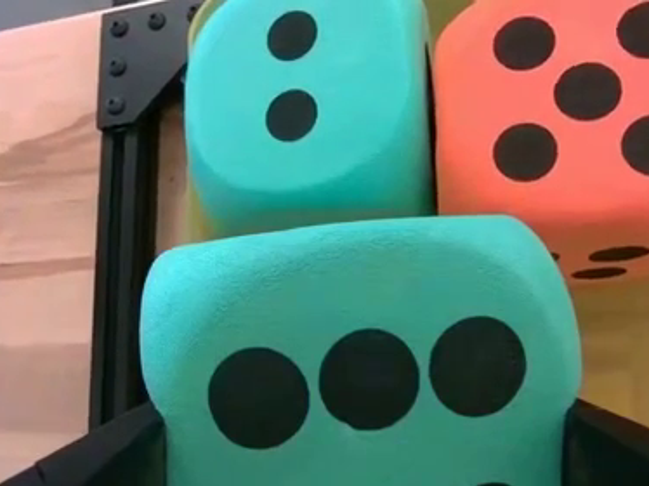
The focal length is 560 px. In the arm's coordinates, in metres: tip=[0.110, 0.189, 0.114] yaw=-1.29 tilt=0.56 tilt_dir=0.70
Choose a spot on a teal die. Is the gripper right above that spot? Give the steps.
Teal die: at (360, 417)
Where the gripper would land: (367, 415)
Offset right in the picture ~ 0.002 m
Offset up in the picture ~ -0.001 m
Picture right, in the arm's axes = (cos(yaw), sin(yaw)) = (cos(-1.29), sin(-1.29)) = (0.277, -0.961)
Picture up, in the arm's axes = (-sin(yaw), cos(yaw)) = (0.961, 0.277)
Move = offset right * picture right + offset up * picture up = 0.002 * (0.277, -0.961) + (-0.001) * (0.961, 0.277) = (0.000, -0.002) m
New position = tip + move = (0.110, 0.189) + (0.000, -0.002) = (0.110, 0.187) m
Length of the move = sqrt(0.000**2 + (-0.002)**2) = 0.002 m
Lined up (within 0.02 m)? 0.002 < 0.02, so yes
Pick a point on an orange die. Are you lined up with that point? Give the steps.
Orange die: at (589, 127)
Where the gripper would land: (367, 415)
Offset right in the picture ~ 0.054 m
Offset up in the picture ~ 0.075 m
Picture right, in the arm's axes = (cos(yaw), sin(yaw)) = (cos(-1.29), sin(-1.29)) = (0.277, -0.961)
Picture up, in the arm's axes = (-sin(yaw), cos(yaw)) = (0.961, 0.277)
Move = offset right * picture right + offset up * picture up = 0.054 * (0.277, -0.961) + 0.075 * (0.961, 0.277) = (0.087, -0.031) m
New position = tip + move = (0.110, 0.189) + (0.087, -0.031) = (0.197, 0.158) m
Length of the move = sqrt(0.087**2 + (-0.031)**2) = 0.092 m
Lined up (within 0.02 m)? 0.092 >= 0.02, so no
